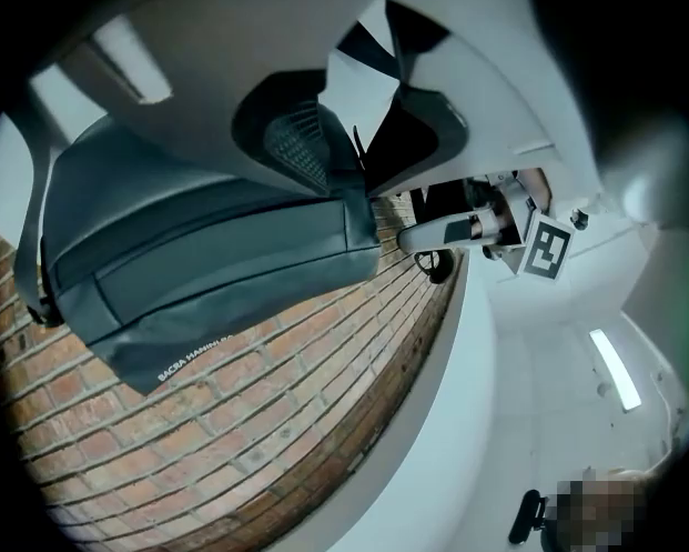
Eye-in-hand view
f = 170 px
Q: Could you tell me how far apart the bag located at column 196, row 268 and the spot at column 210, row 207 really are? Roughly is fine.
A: About 40 mm
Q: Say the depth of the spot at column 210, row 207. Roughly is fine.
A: About 84 mm
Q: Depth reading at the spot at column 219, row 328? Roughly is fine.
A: About 114 mm
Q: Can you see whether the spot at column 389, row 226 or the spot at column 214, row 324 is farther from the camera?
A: The spot at column 389, row 226
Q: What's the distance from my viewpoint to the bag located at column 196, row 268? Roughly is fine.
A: About 87 mm
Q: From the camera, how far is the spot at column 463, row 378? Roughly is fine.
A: About 618 mm
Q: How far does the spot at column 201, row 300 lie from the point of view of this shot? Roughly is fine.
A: About 95 mm
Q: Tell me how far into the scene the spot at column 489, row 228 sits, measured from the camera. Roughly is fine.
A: About 123 mm
